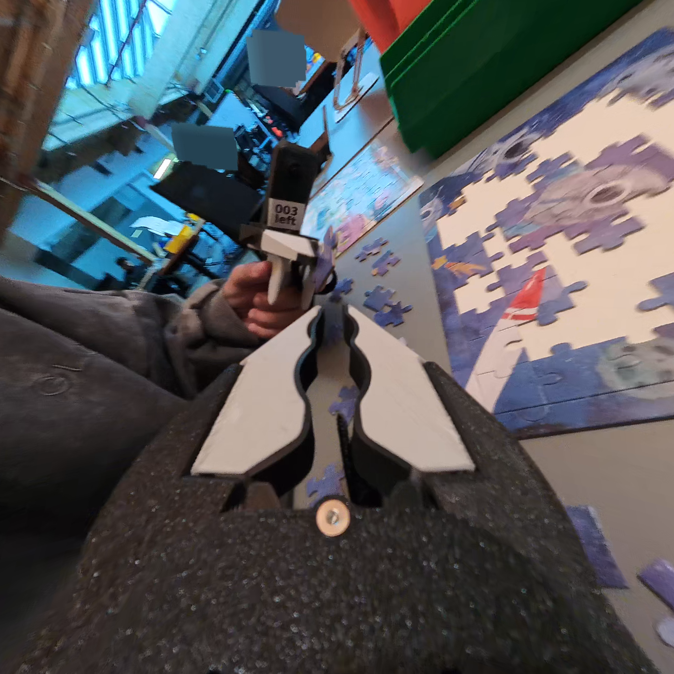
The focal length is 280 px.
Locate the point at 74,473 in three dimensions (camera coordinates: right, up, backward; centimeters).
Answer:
(-21.2, -11.0, -22.8)

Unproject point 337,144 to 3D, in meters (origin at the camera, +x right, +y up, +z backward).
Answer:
(0.000, 0.517, -0.759)

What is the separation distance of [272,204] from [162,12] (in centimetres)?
721.2

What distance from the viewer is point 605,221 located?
18.0 cm

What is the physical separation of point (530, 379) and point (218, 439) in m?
0.168

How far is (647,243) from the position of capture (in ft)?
0.523

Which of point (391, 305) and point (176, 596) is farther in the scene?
point (391, 305)

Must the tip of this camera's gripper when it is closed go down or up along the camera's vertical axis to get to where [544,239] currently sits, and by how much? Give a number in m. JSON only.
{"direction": "up", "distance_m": 0.055}

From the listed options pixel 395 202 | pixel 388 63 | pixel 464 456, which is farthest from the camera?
pixel 388 63

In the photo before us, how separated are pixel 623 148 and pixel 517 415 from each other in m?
0.206

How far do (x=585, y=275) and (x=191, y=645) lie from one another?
23.0 cm

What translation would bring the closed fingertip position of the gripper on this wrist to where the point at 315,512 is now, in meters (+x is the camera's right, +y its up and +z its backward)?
(-0.003, -0.049, 0.098)

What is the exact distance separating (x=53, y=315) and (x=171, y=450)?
346mm

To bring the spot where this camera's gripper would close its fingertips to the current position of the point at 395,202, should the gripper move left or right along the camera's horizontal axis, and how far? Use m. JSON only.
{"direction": "right", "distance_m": 0.080}

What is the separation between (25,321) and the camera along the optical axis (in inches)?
10.39

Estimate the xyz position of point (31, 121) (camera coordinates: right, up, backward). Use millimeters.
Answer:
(-4231, 2979, -3911)

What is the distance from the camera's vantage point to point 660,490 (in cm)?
11.1

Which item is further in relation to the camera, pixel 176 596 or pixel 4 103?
pixel 4 103

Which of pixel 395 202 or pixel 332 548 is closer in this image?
pixel 332 548

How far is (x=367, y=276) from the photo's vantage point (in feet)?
1.091

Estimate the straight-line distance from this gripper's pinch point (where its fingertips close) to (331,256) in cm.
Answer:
3.5

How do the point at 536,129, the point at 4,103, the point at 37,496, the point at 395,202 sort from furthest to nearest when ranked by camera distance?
the point at 4,103
the point at 395,202
the point at 536,129
the point at 37,496

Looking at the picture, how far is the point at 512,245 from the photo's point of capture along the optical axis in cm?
21.7

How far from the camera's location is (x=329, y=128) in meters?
0.965

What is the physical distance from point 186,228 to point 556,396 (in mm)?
3634

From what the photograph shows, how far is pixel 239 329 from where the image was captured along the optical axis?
1.033ft

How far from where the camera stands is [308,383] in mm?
105
